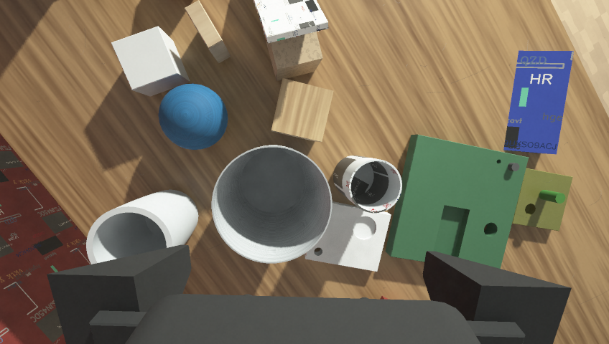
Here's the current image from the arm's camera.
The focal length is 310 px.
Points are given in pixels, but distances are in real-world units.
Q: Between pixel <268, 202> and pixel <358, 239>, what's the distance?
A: Approx. 115 millimeters.
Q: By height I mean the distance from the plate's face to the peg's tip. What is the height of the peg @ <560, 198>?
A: Approx. 23 millimeters.
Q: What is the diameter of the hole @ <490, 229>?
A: Approx. 18 millimeters.
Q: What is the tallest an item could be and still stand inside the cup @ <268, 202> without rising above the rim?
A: Approx. 136 millimeters.
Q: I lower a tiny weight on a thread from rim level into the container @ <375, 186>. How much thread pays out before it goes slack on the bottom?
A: Approx. 78 millimeters.
